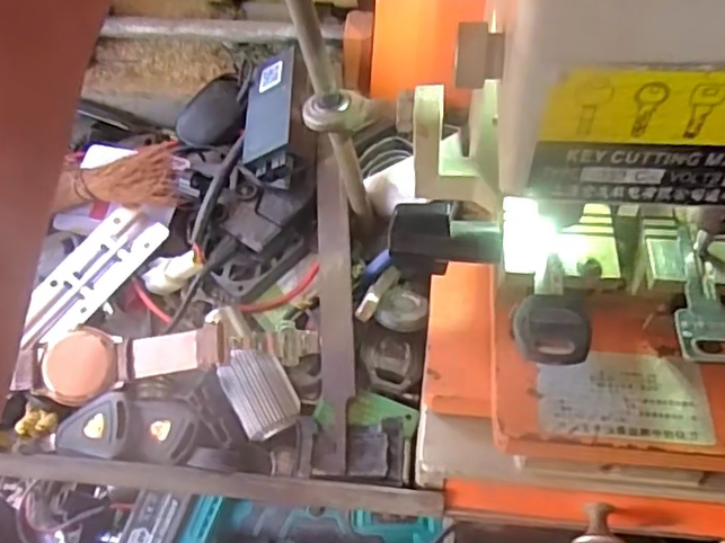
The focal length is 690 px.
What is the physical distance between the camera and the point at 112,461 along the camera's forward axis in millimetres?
327

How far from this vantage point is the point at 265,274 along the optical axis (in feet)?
1.234

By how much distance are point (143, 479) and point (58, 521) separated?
531 mm

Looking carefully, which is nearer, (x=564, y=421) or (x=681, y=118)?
(x=681, y=118)

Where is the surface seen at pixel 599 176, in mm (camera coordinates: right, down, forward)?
(74, -30, 219)

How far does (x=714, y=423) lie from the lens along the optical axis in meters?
0.271

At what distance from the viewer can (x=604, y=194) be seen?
22.5 cm

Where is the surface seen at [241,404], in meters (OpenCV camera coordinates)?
(-0.059, 0.065, 0.336)

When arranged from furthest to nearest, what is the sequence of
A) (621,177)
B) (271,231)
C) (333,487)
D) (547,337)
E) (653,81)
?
(271,231)
(333,487)
(547,337)
(621,177)
(653,81)

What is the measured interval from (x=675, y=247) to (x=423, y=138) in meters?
0.113

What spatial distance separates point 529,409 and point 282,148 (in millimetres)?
183

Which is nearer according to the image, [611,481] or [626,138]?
[626,138]

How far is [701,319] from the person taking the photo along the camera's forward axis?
0.829 feet

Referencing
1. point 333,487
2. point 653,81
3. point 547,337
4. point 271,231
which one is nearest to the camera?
point 653,81

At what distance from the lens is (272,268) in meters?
0.377

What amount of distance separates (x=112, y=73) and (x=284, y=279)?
7.52 inches

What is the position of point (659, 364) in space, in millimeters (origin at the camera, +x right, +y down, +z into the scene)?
(121, 38, 286)

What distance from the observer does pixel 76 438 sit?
0.333 metres

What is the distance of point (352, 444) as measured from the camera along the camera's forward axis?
13.01 inches

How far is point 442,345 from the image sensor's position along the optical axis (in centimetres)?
31.9

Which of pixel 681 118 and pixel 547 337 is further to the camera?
pixel 547 337

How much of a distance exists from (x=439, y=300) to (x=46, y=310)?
0.207 m
